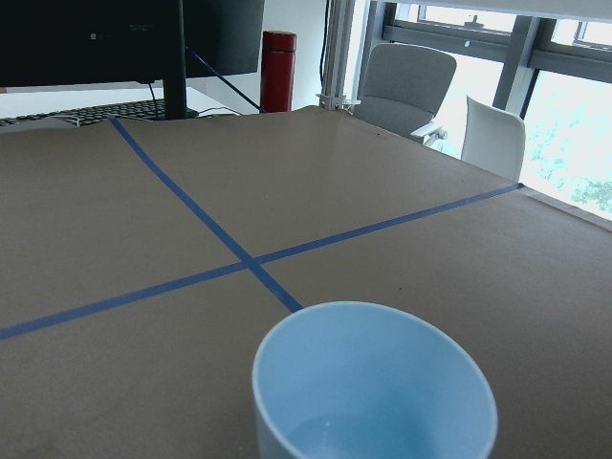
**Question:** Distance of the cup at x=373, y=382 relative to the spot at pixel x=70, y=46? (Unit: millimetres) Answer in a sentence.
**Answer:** The distance from the spot at pixel x=70, y=46 to the cup at x=373, y=382 is 705mm.

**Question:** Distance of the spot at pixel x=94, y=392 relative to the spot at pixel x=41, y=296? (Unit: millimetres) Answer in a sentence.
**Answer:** The distance from the spot at pixel x=41, y=296 to the spot at pixel x=94, y=392 is 97mm.

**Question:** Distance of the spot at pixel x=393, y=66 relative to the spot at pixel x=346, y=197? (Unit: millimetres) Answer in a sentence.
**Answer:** The distance from the spot at pixel x=346, y=197 to the spot at pixel x=393, y=66 is 1566mm.

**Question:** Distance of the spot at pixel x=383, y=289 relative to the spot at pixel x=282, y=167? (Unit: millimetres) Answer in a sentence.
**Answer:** The distance from the spot at pixel x=282, y=167 to the spot at pixel x=383, y=289 is 263mm.

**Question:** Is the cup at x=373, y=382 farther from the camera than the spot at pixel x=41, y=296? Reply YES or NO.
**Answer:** NO

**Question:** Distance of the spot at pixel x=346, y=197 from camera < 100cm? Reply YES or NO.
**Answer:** YES

